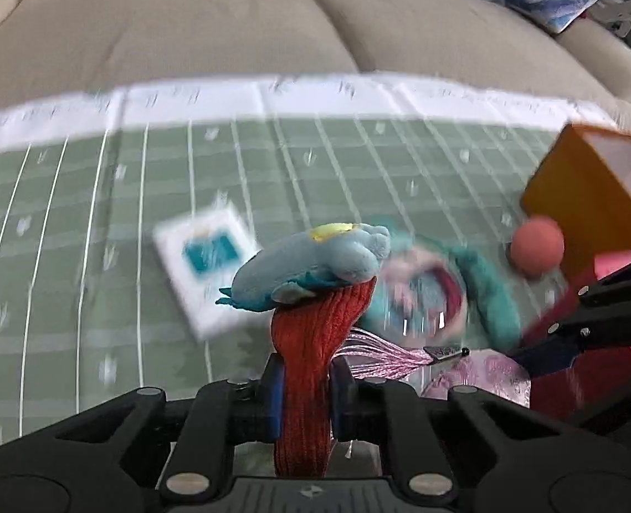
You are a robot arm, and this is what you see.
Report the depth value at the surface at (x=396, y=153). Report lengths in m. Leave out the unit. 0.43
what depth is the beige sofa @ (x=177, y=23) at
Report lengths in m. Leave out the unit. 0.56
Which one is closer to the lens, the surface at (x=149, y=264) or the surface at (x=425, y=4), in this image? surface at (x=149, y=264)
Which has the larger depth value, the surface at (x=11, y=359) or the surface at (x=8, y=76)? surface at (x=8, y=76)
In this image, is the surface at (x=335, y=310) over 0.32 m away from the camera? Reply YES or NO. NO
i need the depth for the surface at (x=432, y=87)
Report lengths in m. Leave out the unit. 0.54
